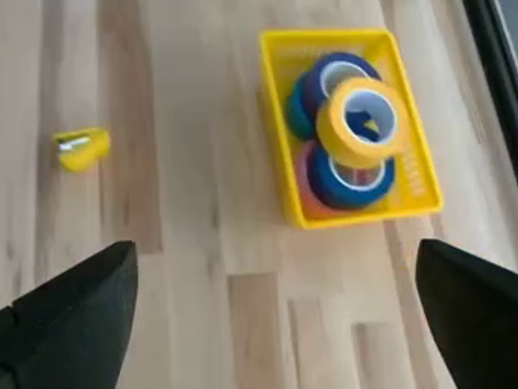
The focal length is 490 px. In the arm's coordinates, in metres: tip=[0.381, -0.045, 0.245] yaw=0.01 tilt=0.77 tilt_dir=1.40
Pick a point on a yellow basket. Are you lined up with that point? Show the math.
Yellow basket: pixel (292, 47)
Where the gripper would land if lowered vertically: (189, 342)
Gap right in the picture: about 0.068 m
Gap up in the picture: about 0.217 m
Picture right, in the arm's axes = (cos(yaw), sin(yaw)) = (cos(0.01), sin(0.01)) = (1.000, 0.010)
Picture up, in the arm's axes = (-sin(yaw), cos(yaw)) = (-0.010, 1.000)
Move = gap right * picture right + gap up * picture up = 0.068 * (1.000, 0.010) + 0.217 * (-0.010, 1.000) = (0.066, 0.218) m
Goal = tip + move = (0.381, -0.045) + (0.066, 0.218) = (0.447, 0.173) m
Length of the move = sqrt(0.066^2 + 0.218^2) = 0.228 m
Lined up (within 0.02 m)? 0.228 >= 0.02, so no
